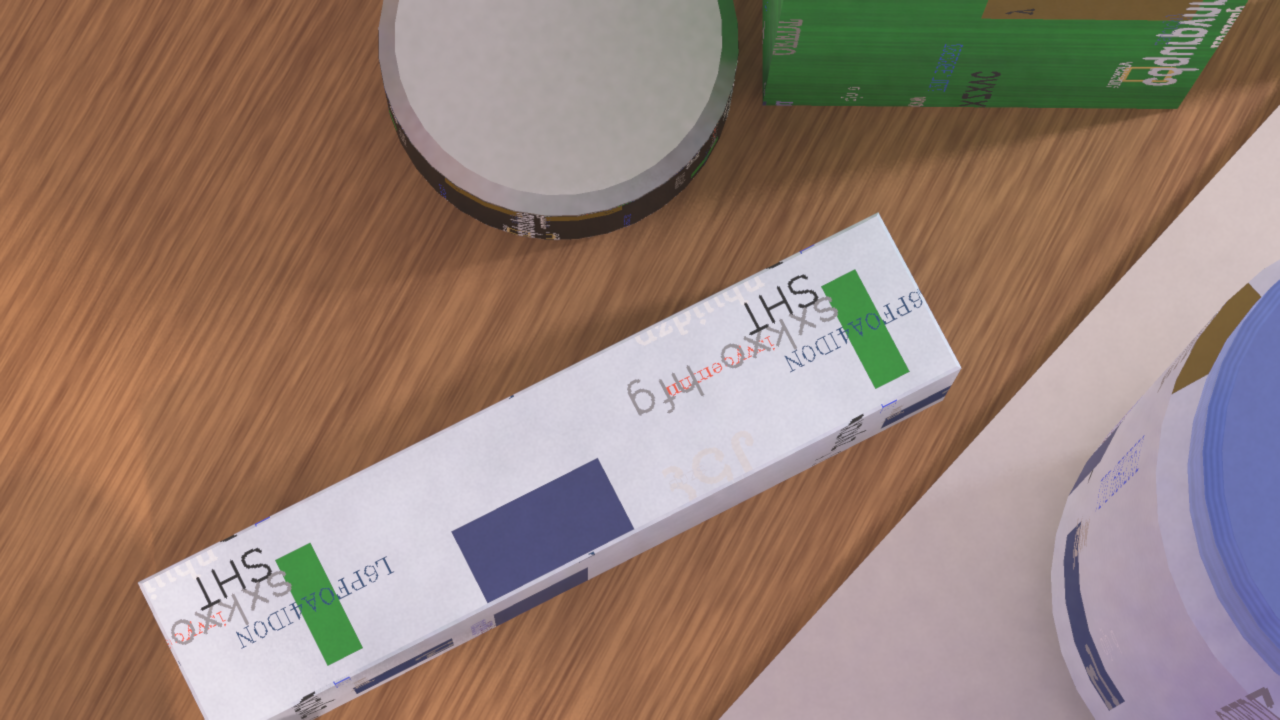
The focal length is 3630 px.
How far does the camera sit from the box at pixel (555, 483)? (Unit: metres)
From the viewpoint of this photo, the box at pixel (555, 483) is 0.823 metres away.

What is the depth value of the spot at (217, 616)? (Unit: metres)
The spot at (217, 616) sits 0.816 metres from the camera.

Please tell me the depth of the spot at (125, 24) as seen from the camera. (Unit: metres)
The scene depth at the spot at (125, 24) is 0.887 metres.

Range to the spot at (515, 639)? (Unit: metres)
The spot at (515, 639) appears at a camera distance of 0.861 metres.

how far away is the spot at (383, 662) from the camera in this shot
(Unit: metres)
The distance from the camera to the spot at (383, 662) is 0.819 metres.

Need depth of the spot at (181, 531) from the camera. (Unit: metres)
The camera is separated from the spot at (181, 531) by 0.865 metres.

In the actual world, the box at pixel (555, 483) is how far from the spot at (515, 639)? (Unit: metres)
As the crow flies, the box at pixel (555, 483) to the spot at (515, 639) is 0.055 metres.

